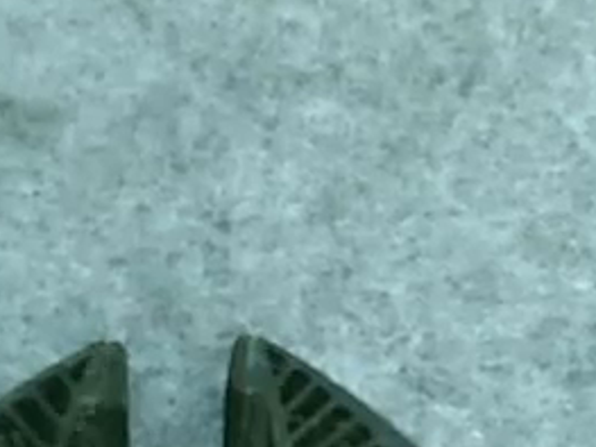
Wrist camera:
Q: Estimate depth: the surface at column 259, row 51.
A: 0.170 m.
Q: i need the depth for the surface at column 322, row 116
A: 0.171 m.
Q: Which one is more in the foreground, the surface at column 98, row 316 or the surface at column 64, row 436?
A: The surface at column 64, row 436.
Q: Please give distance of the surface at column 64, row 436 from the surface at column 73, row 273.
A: 0.049 m.
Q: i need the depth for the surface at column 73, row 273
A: 0.158 m.
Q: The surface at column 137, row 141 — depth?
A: 0.163 m.
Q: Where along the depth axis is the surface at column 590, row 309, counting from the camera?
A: 0.177 m.
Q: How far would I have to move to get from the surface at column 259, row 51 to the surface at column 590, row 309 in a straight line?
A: 0.069 m.
